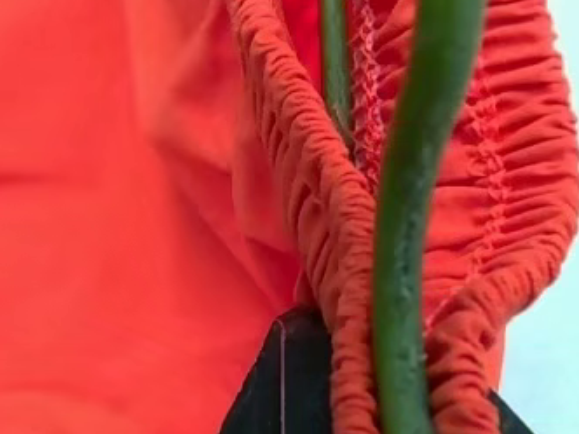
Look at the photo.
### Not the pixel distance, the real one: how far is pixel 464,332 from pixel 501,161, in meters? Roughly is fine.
0.03 m or so.

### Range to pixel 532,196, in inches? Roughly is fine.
4 in or so.

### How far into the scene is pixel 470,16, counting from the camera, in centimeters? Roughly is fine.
Close to 6 cm.

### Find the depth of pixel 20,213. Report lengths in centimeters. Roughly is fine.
It's roughly 18 cm from the lens.

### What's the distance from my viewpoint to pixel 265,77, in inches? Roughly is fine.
4 in or so.

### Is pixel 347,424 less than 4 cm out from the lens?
no

